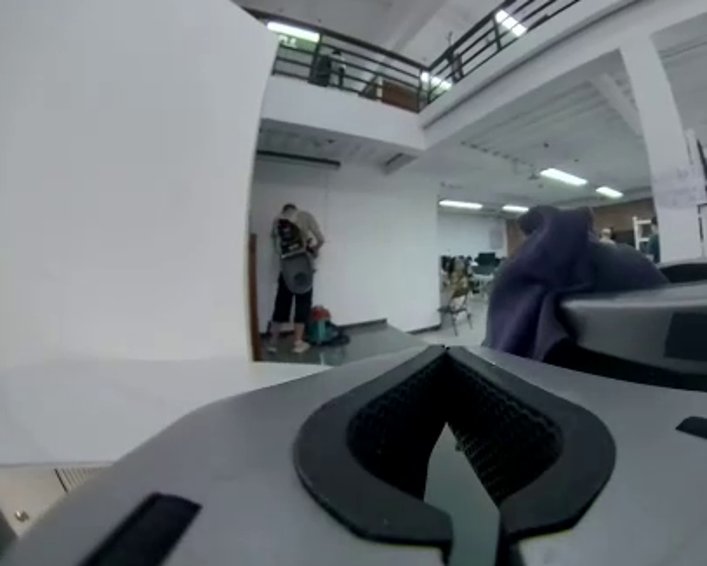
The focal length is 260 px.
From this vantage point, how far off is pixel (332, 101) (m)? 2.357 m
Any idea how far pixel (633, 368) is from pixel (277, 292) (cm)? 359.8 cm
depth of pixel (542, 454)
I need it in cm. 5.5 cm
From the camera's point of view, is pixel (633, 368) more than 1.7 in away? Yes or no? Yes
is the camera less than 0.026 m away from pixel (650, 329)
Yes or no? No
